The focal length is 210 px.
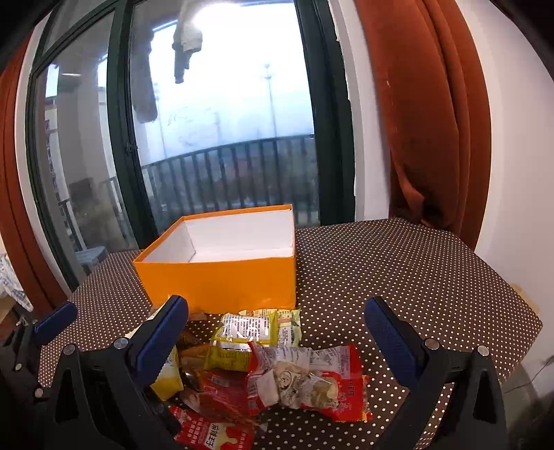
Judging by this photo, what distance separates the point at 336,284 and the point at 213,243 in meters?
0.327

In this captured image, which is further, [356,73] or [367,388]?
[356,73]

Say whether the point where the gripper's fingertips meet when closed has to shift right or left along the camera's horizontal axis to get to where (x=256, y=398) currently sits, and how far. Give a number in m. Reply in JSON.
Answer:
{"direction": "left", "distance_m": 0.020}

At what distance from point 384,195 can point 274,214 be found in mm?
406

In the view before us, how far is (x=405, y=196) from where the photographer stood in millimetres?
517

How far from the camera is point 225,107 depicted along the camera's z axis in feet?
2.102

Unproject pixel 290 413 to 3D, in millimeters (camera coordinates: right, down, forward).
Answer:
(18, 206, 187)

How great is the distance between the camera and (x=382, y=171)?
0.612 metres

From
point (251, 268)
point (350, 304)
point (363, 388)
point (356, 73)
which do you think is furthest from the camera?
point (356, 73)

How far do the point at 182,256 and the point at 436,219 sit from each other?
2.391ft

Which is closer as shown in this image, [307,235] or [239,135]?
[307,235]

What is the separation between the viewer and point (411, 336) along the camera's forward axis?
6.6 cm

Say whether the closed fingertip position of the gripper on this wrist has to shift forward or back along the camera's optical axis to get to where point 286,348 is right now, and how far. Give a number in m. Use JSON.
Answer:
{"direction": "forward", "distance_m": 0.086}

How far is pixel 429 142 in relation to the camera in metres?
0.414

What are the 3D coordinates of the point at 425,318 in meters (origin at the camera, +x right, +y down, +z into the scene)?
(0.254, 0.137, 0.277)

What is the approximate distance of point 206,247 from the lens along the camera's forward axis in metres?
0.551

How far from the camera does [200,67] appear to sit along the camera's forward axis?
1.828 feet

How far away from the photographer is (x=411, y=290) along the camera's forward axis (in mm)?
342

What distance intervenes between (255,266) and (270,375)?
0.517 feet

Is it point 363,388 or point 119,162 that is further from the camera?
point 119,162

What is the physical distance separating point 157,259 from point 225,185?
1.534ft

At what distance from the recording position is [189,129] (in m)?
0.666

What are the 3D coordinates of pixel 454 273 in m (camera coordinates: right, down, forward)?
(0.401, 0.082, 0.346)

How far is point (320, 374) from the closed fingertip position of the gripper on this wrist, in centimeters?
13.9

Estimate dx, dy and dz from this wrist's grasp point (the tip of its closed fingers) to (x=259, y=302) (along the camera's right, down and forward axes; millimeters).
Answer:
(-27, 69, 206)

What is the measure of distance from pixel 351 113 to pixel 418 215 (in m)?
0.395

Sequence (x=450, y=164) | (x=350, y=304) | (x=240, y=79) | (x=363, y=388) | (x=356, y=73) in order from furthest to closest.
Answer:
(x=240, y=79) → (x=356, y=73) → (x=450, y=164) → (x=350, y=304) → (x=363, y=388)
